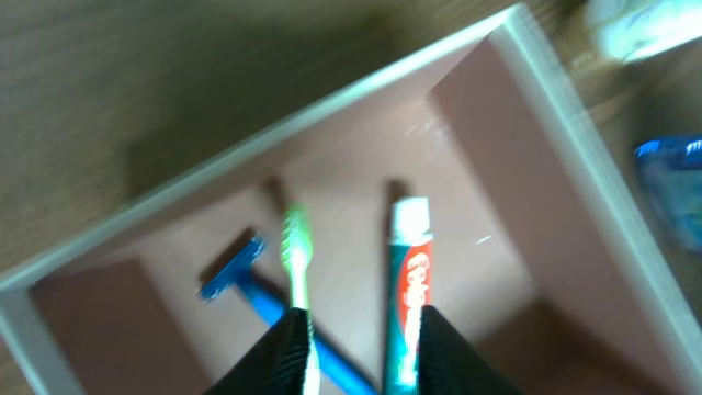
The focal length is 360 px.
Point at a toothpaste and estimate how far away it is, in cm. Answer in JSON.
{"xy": [410, 239], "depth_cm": 18.8}
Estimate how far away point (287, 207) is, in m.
0.199
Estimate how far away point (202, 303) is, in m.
0.191
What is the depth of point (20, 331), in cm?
10.0
